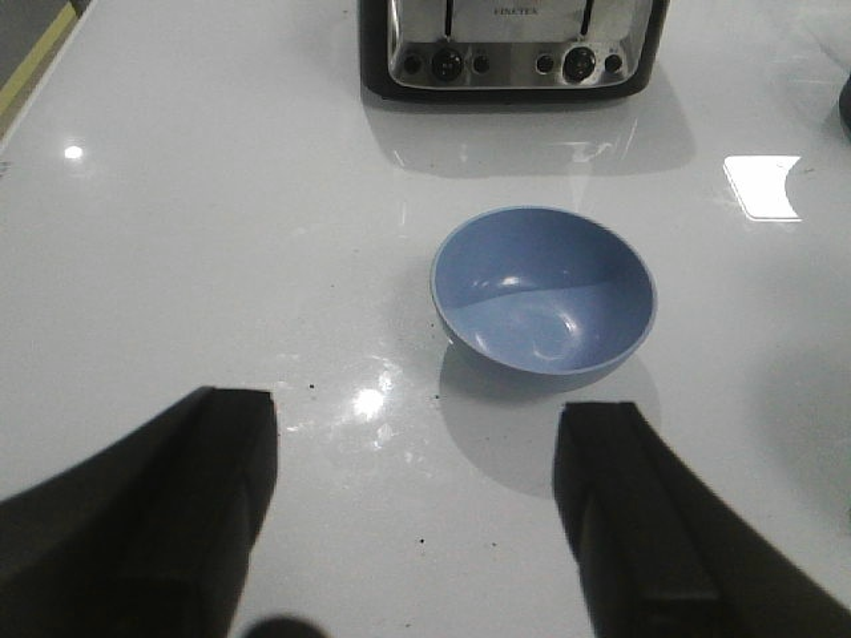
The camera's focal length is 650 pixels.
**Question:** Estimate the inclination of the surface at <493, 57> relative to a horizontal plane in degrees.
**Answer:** 69

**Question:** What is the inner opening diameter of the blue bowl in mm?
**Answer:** 129

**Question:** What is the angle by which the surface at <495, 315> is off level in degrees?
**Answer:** 4

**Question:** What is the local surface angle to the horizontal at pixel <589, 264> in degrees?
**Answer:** 64

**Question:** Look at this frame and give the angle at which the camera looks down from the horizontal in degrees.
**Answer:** 52

